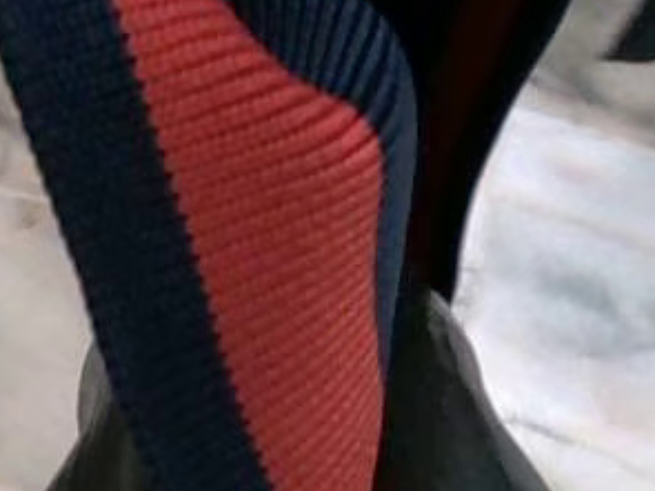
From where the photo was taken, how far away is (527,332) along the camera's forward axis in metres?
0.853

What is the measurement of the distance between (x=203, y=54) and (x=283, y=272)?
14 mm

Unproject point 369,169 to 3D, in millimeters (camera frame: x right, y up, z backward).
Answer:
(3, 5, -62)

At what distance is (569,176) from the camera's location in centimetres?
95.1

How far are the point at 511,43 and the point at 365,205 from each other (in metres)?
0.028

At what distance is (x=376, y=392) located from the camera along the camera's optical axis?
0.206 ft

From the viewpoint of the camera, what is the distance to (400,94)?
66 millimetres

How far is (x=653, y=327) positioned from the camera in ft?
2.812

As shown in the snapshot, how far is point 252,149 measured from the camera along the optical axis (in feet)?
0.182

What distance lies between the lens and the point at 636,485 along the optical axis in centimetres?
77.4

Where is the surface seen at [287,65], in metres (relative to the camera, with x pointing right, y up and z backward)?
(-0.003, 0.012, -0.061)

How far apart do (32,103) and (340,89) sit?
0.84 inches

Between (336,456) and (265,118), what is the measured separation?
0.022m

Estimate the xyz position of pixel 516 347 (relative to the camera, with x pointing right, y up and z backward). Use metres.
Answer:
(0.169, -0.094, -0.844)

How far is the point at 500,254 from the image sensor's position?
899 mm

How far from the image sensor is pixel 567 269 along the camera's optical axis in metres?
0.890

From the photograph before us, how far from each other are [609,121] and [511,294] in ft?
0.795
